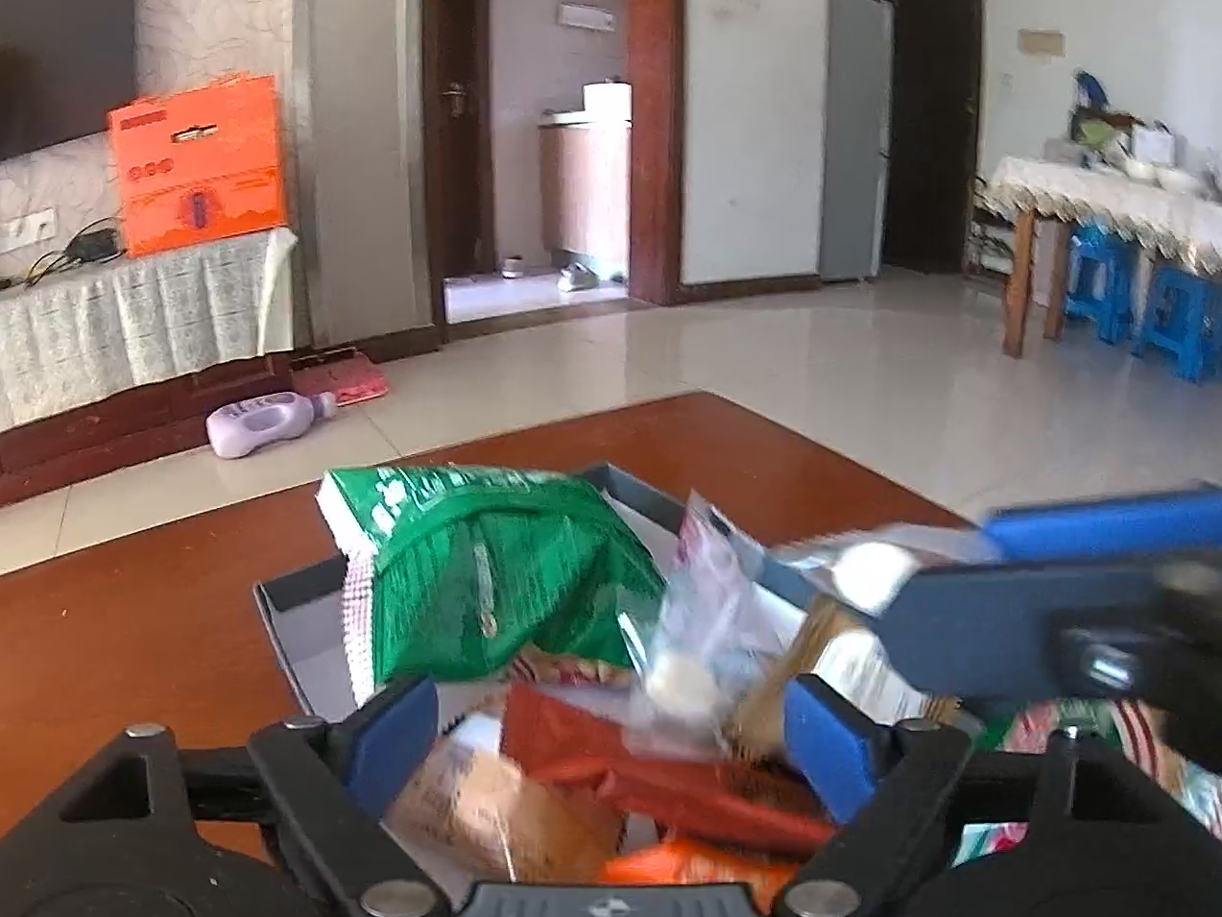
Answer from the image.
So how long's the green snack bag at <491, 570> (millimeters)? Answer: roughly 103 mm
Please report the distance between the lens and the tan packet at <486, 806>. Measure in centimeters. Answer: roughly 16.8 cm
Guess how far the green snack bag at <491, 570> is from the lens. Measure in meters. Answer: roughly 0.222 m
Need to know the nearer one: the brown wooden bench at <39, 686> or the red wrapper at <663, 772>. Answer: the red wrapper
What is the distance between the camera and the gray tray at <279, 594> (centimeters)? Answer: roughly 25.3 cm
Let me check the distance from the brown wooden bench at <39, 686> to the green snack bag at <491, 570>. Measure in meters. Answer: roughly 0.239 m
